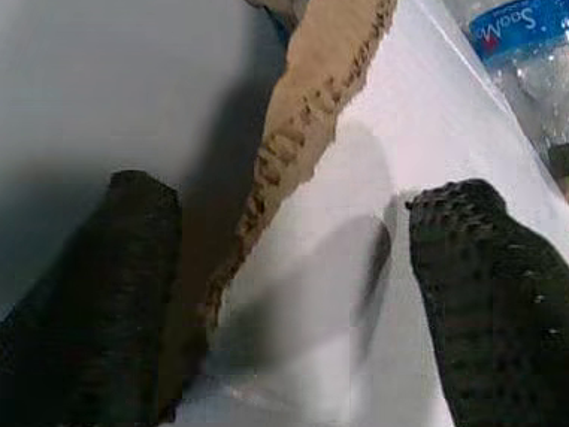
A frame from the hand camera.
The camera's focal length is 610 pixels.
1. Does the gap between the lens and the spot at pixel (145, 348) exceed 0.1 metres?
no
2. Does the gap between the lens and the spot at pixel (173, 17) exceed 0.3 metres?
no
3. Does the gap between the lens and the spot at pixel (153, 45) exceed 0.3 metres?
no
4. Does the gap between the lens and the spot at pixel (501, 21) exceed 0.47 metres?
no
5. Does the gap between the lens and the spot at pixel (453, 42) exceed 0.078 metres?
yes
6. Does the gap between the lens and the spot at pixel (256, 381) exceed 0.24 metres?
no
